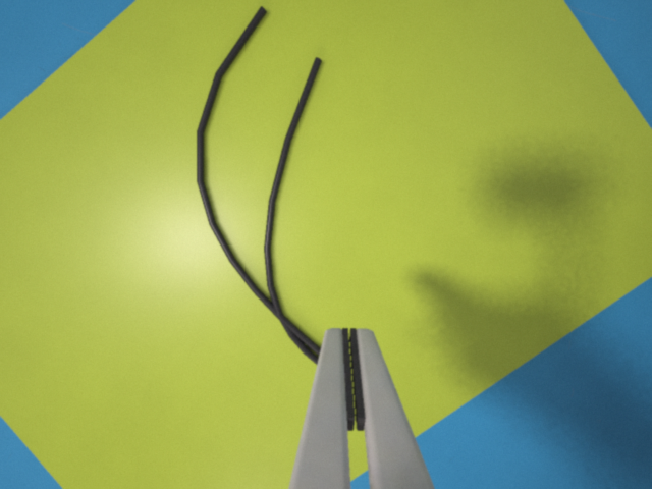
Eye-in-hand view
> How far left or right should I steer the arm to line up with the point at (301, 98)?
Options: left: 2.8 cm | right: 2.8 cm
left: 2.8 cm
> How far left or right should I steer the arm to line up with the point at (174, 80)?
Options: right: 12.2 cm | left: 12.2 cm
left: 12.2 cm
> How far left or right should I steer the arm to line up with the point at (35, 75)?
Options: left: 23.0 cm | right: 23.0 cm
left: 23.0 cm
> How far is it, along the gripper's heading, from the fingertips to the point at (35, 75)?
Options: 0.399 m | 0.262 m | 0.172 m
0.172 m
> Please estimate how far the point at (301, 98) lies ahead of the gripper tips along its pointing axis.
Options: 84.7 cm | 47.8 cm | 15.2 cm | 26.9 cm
15.2 cm
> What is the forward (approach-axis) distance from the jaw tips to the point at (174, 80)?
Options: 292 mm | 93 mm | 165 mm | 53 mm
165 mm
